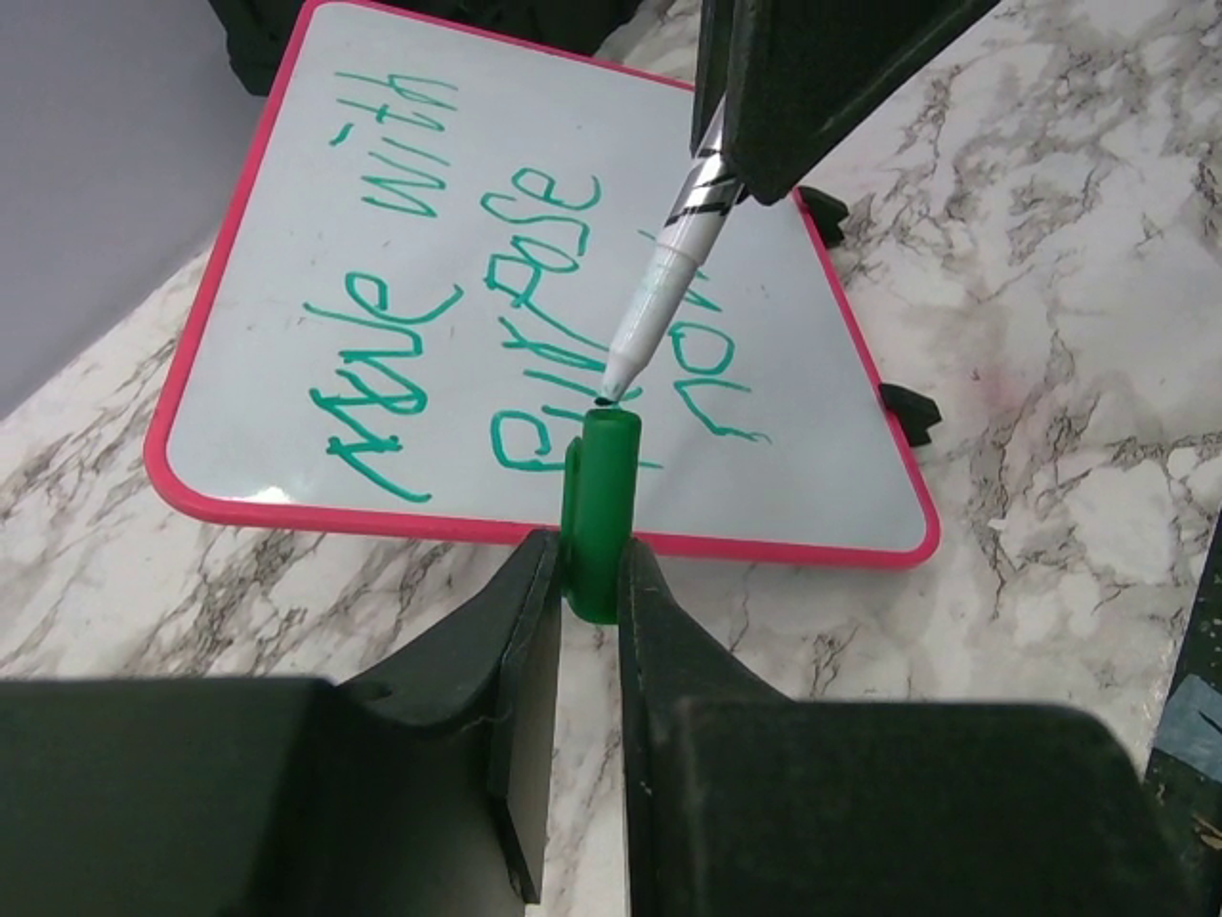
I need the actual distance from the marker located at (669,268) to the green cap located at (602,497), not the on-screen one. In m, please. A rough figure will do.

Approx. 0.04 m.

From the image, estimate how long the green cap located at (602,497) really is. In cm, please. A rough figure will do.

Approx. 4 cm.

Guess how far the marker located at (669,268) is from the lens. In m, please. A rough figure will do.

Approx. 0.13 m.

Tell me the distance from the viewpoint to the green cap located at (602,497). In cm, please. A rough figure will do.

Approx. 14 cm.

